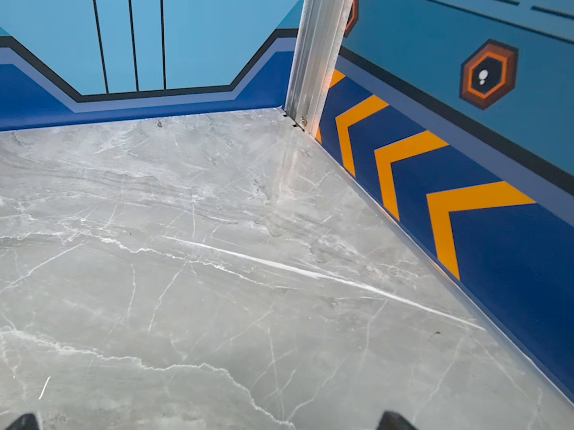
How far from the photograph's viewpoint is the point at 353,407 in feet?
0.639

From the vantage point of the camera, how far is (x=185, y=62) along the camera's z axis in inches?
16.47

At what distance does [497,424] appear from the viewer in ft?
0.690

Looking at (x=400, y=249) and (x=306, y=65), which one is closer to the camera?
(x=400, y=249)

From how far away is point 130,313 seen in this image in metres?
0.200

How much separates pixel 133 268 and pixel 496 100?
0.305 metres

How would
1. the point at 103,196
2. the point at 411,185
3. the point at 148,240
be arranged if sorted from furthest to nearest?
1. the point at 411,185
2. the point at 103,196
3. the point at 148,240

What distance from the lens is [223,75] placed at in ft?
1.490

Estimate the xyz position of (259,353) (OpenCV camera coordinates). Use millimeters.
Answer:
(-18, 79, 203)

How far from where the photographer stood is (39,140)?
31.7 cm

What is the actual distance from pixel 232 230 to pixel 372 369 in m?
0.137

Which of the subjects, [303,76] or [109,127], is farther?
[303,76]

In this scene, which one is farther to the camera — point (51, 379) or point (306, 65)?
point (306, 65)

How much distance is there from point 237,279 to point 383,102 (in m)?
0.268

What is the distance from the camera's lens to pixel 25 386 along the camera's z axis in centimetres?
15.2

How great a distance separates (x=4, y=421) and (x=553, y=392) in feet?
1.013

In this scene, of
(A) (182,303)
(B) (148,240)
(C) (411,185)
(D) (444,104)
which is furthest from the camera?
(C) (411,185)

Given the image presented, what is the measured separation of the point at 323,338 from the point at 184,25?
362mm

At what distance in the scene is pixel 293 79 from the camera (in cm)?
49.4

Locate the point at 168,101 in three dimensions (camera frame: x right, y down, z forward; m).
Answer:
(-0.158, -0.141, 0.434)

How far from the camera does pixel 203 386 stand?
0.588ft

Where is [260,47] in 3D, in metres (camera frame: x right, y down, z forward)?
(-0.040, -0.204, 0.458)

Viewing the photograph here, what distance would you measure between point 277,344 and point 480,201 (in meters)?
0.220
